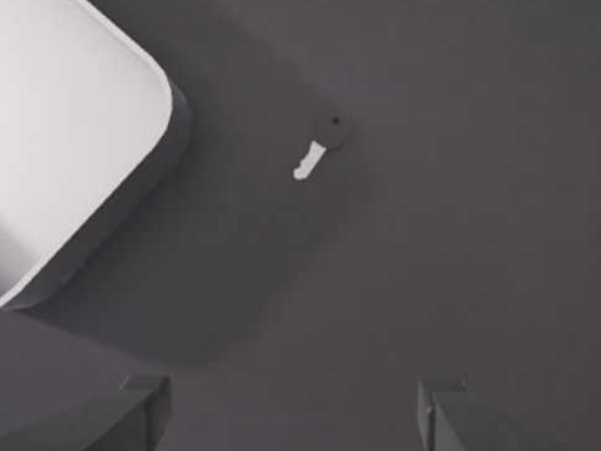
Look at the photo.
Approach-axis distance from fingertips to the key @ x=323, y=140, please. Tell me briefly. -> Around 0.201 m forward.
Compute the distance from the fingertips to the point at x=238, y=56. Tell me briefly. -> Looks like 0.240 m.
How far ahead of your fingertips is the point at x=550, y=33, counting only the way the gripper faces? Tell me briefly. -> 0.222 m more.
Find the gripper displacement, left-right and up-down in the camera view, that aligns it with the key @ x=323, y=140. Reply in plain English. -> 0.002 m to the right and 0.048 m up in the tool frame.
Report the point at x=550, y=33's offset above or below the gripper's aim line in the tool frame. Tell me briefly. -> Just 0.107 m up.
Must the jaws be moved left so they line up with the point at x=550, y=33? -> No
